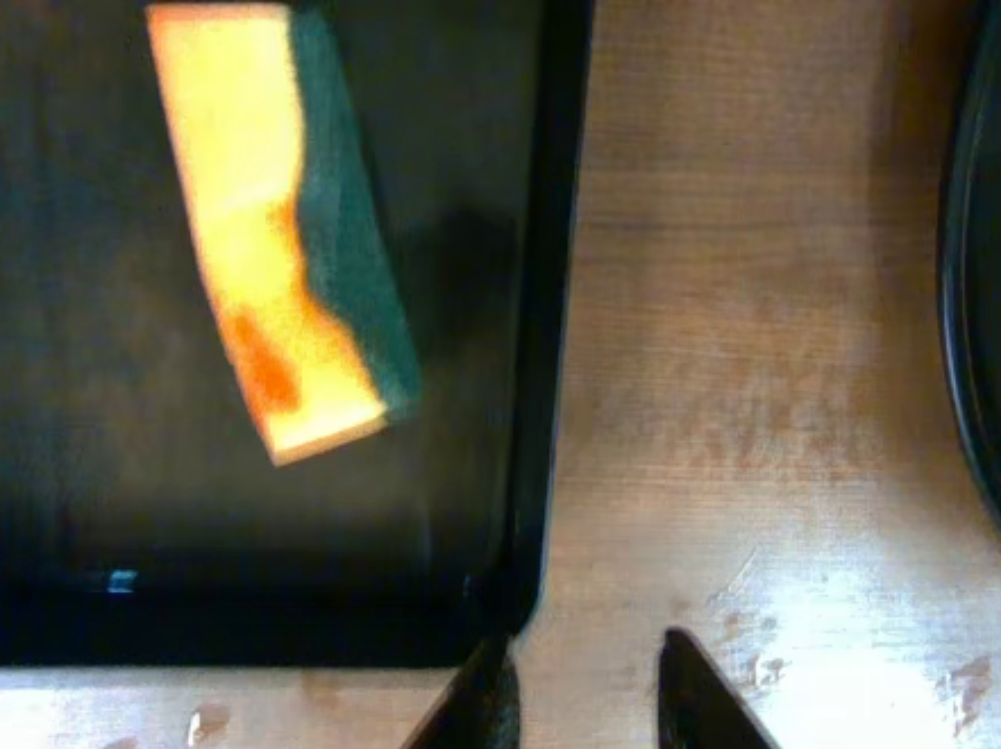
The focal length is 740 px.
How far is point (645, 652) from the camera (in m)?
0.25
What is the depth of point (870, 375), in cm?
24.2
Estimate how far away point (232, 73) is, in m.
0.15
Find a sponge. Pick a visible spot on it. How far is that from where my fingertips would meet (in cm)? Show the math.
Where the fingertips would meet: pixel (587, 671), depth ≈ 9.5 cm
Sponge: pixel (246, 60), depth ≈ 14.6 cm
Ahead = object depth − fingertip depth = 14.6 − 9.5 = 5.1 cm
Right of the fingertips ≈ -6.9 cm
Down from the fingertips ≈ -10.4 cm
Distance = √(ahead² + right² + down²) = √(5.1² + (-6.9)² + (-10.4)²) = 13.5 cm
